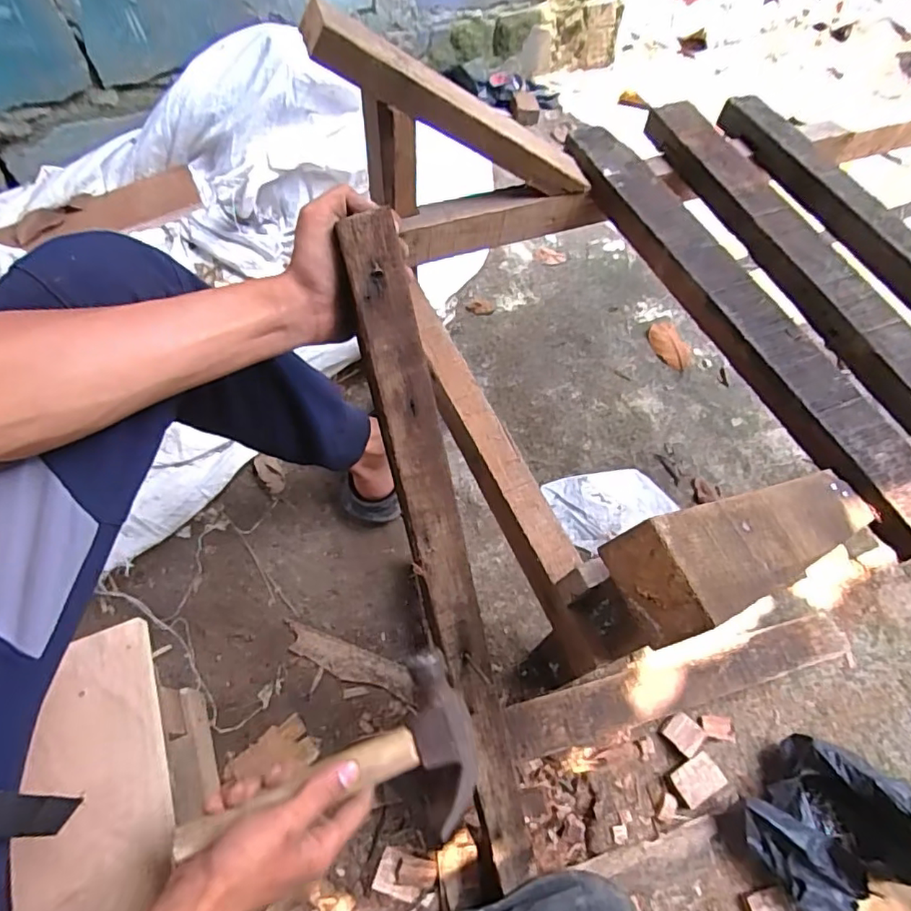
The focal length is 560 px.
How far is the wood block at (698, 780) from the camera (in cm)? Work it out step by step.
Edges: (677, 795), (719, 767)
True span ~ 6.0 cm
Span in the image = sqrt((719 - 677)**2 + (795 - 767)**2) = 50 px
Depth = focal length * true span / span in the image = 560 * 6.0 / 50 = 67.2 cm
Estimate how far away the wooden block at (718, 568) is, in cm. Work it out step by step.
Edges: (626, 605), (845, 483)
True span ~ 16.8 cm
Span in the image = sqrt((845 - 626)**2 + (605 - 483)**2) = 251 px
Depth = focal length * true span / span in the image = 560 * 16.8 / 251 = 37.5 cm
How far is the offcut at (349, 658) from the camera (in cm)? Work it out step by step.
Edges: (293, 640), (410, 688)
True span ~ 16.7 cm
Span in the image = sqrt((410 - 293)**2 + (688 - 640)**2) = 126 px
Depth = focal length * true span / span in the image = 560 * 16.7 / 126 = 74.2 cm
